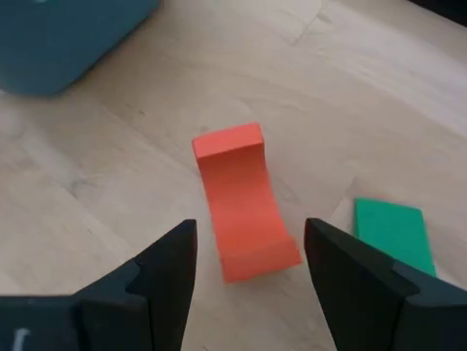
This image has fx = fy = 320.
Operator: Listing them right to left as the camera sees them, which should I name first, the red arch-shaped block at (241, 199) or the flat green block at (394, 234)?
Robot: The flat green block.
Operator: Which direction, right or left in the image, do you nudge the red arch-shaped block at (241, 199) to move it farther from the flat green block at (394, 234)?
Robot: Left.
